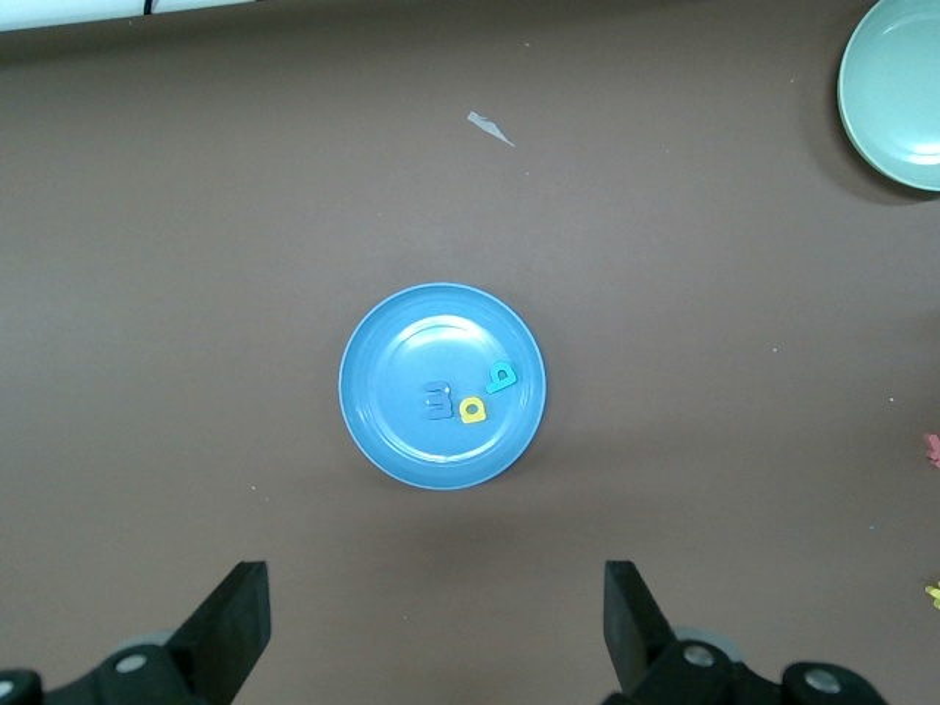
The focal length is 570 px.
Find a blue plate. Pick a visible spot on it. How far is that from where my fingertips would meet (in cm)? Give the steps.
Where the fingertips would meet: pixel (438, 574), depth ~ 16.4 cm
Blue plate: pixel (442, 370), depth ~ 55.7 cm
Forward = object depth - fingertip depth = 55.7 - 16.4 = 39.3 cm
Right of the fingertips ~ -2.1 cm
Down from the fingertips ~ -5.1 cm
Total distance = sqrt(forward**2 + right**2 + down**2) = sqrt(39.3**2 + (-2.1)**2 + (-5.1)**2) = 39.7 cm
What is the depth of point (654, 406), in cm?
56.1
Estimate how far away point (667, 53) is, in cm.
54.7
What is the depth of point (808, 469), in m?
0.558
